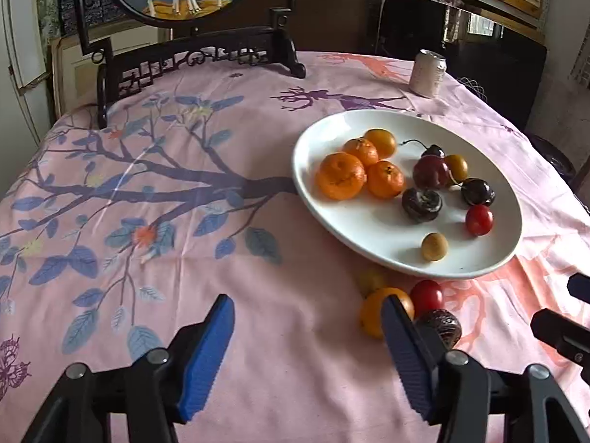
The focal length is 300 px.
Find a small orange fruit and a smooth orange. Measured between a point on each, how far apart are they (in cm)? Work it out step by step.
Small orange fruit: at (339, 178), depth ≈ 25.9 cm
Smooth orange: at (372, 307), depth ≈ 18.8 cm
Gap across the image ≈ 9.6 cm
Depth gap = 25.9 - 18.8 = 7.1 cm
Total distance = √(gap across the image² + depth gap²) = √(9.6² + 7.1²) = 11.9 cm
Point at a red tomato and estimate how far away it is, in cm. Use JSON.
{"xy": [479, 219], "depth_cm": 25.1}
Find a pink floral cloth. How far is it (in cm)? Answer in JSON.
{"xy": [118, 235], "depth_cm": 23.9}
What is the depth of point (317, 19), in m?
0.99
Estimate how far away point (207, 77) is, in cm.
49.7
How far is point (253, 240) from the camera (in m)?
0.25
